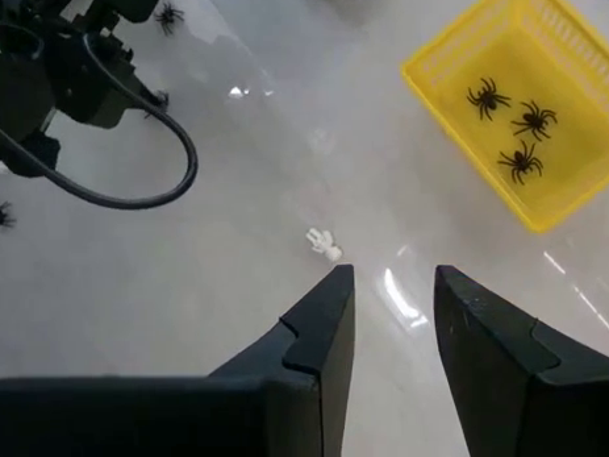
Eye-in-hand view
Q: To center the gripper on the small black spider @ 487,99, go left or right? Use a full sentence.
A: In the photo, the small black spider @ 487,99 is found to the right of the gripper.
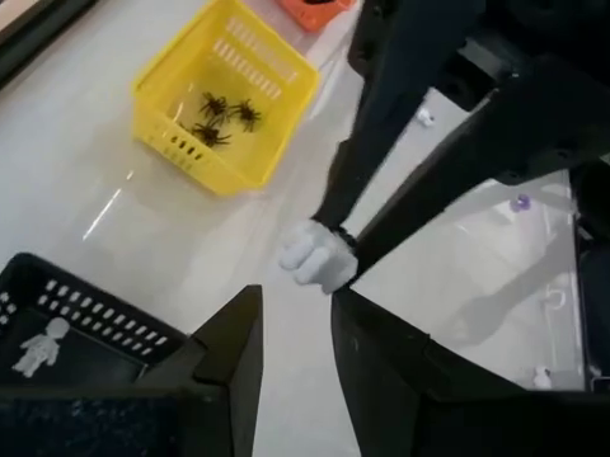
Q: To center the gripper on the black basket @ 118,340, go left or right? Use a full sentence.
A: In the photo, the black basket @ 118,340 is found to the left of the gripper.
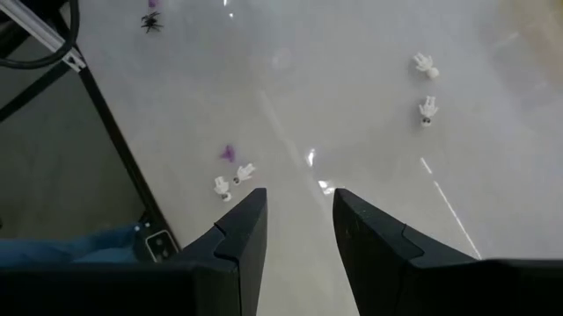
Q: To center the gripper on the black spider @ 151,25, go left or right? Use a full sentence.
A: In the photo, the black spider @ 151,25 is found to the left of the gripper.
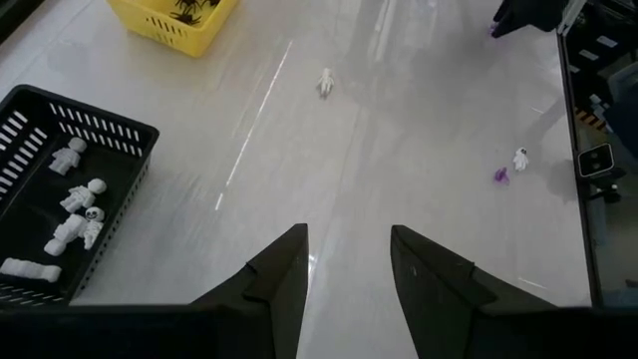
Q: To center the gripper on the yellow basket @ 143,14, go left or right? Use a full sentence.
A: In the photo, the yellow basket @ 143,14 is found to the left of the gripper.
